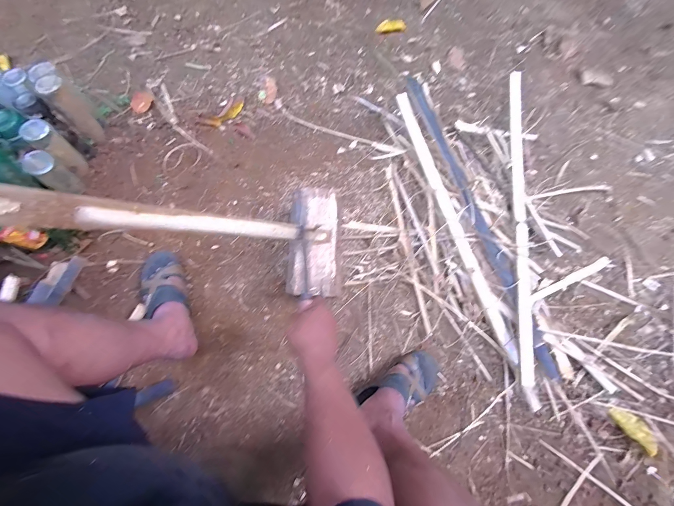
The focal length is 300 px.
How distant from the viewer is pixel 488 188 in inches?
34.47

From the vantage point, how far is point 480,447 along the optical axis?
0.72 meters

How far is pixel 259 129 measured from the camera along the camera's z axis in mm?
938

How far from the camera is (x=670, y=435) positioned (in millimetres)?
764

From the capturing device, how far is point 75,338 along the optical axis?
45.7cm

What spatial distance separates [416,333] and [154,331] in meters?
0.61

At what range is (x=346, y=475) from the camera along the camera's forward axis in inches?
12.46

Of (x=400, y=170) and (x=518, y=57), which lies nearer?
(x=400, y=170)

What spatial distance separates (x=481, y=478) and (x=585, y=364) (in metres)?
0.39

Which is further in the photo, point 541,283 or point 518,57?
point 518,57

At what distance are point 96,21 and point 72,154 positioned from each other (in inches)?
26.50

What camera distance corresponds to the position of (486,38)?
3.524 ft

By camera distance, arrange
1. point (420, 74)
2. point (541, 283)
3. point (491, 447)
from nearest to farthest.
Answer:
point (491, 447) → point (541, 283) → point (420, 74)

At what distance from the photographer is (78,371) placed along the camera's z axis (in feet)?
1.50

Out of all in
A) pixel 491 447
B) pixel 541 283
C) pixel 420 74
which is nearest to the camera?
pixel 491 447

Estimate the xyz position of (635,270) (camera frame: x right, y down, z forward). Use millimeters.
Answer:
(826, 48, 843)

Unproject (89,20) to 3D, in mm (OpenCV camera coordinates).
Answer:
(-875, -820, 1075)

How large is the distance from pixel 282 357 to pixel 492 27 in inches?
51.83

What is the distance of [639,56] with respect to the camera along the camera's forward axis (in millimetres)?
1066

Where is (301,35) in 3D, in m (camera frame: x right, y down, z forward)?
(-0.123, -0.766, 1.071)

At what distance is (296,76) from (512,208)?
792 millimetres

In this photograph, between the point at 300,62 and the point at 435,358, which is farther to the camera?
the point at 300,62

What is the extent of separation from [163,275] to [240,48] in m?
0.82
